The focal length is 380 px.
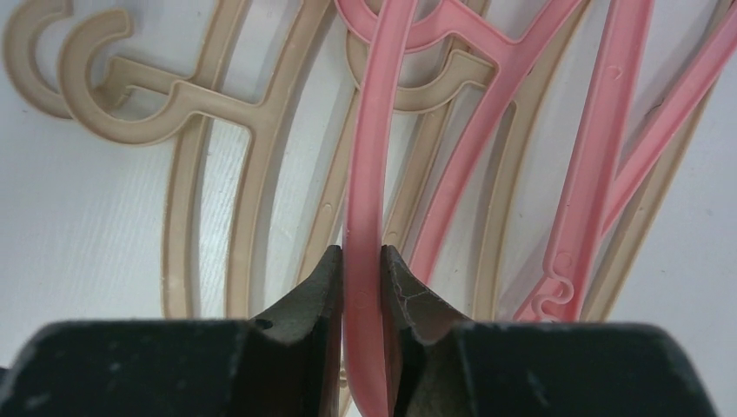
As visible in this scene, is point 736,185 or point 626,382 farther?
point 736,185

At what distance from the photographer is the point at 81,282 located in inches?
9.85

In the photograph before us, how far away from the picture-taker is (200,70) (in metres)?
0.23

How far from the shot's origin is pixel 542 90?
240mm

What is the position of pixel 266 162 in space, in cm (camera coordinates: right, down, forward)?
(-6.3, -3.0, 23.8)

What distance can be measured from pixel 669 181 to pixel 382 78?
0.23m

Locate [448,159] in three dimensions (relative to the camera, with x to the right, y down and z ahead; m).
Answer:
(0.052, -0.032, 0.238)

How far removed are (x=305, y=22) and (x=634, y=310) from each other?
295mm

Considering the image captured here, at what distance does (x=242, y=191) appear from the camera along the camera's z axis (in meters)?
0.24

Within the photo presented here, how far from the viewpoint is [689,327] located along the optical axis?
266 millimetres

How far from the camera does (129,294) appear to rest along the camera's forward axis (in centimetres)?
25.2

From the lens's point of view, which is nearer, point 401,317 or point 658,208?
point 401,317

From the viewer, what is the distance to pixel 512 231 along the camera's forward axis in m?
0.25

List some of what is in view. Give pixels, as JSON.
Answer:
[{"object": "beige hangers", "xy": [200, 112]}]

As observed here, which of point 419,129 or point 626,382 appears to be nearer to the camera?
point 626,382

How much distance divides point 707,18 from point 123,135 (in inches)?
14.95

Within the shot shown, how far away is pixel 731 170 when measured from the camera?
254mm

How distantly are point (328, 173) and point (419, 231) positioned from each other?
71 mm
